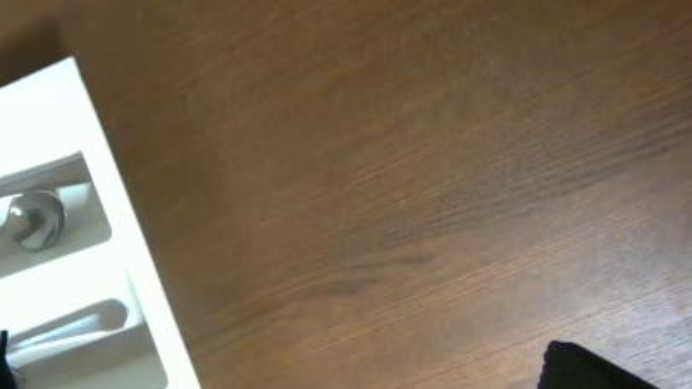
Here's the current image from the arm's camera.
pixel column 603, row 128 observed depth	37 cm
camera-to-pixel column 348, row 319 distance	39 cm
depth of pixel column 346, row 279	39 cm
spatial distance pixel column 358, row 253 to pixel column 685, row 111	22 cm
straight-line distance pixel column 603, row 128 to pixel column 408, row 286	16 cm
pixel column 346, row 279 to pixel column 93, row 166 straight line	18 cm
depth to pixel column 408, row 286	38 cm
pixel column 93, row 166 distance from viewpoint	33 cm
